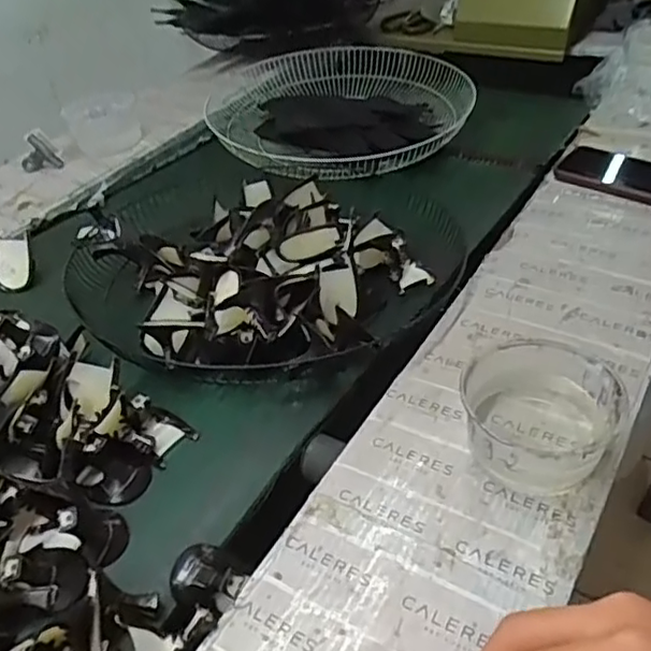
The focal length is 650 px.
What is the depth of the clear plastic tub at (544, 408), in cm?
50.3
